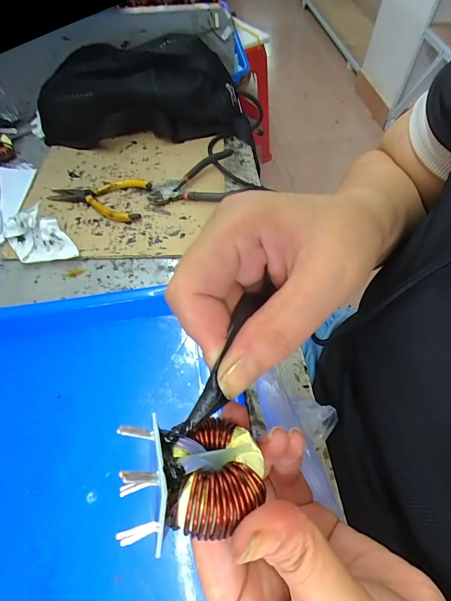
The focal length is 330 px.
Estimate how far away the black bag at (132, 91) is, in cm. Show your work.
Edges: (37, 97), (237, 93)
True size parallel to the image plane ≈ 27.4 cm
Size in the image = sqrt((237 - 37)^2 + (97 - 93)^2) = 200 px
Distance from the camera = focal length * true size / size in the image = 330 * 27.4 / 200 = 45.2 cm
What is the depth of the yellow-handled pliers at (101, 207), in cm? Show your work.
Edges: (52, 190), (150, 190)
True size parallel to the image plane ≈ 12.3 cm
Size in the image = 150 - 52 = 98 px
Distance from the camera = focal length * true size / size in the image = 330 * 12.3 / 98 = 41.4 cm
